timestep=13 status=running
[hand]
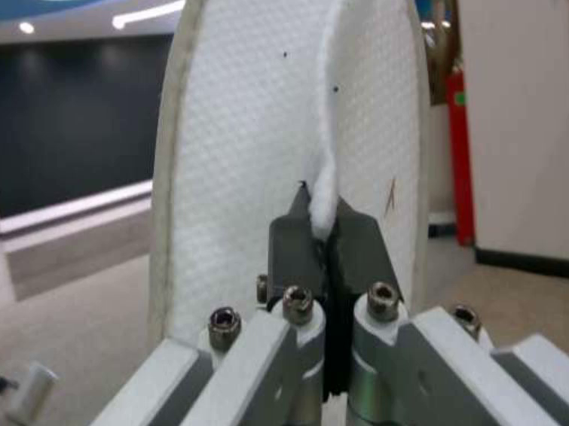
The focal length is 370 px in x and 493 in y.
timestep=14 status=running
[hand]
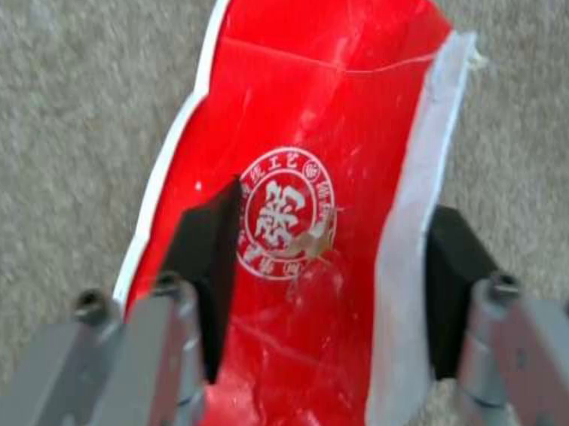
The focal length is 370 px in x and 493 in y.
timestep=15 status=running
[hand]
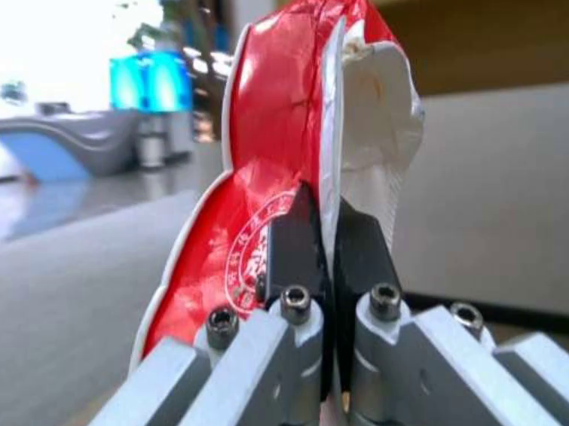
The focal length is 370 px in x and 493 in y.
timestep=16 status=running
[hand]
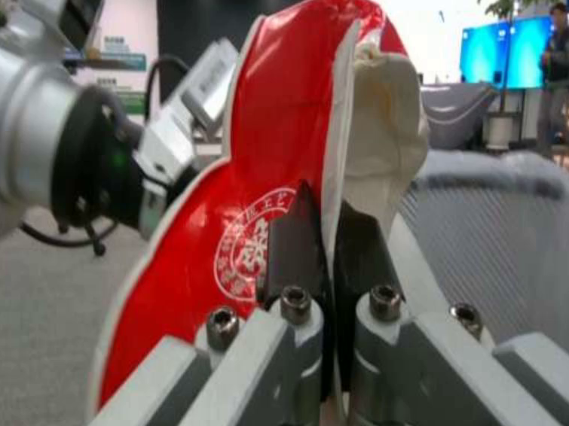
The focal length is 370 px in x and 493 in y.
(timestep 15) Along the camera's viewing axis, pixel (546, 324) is 1.259 m out.
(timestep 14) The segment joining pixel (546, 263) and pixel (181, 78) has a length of 0.192 m.
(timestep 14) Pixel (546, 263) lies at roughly 0.188 m from the camera.
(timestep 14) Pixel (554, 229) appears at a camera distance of 0.192 m.
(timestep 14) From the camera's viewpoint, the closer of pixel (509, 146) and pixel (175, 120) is pixel (175, 120).
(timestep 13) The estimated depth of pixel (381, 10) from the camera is 0.154 m.
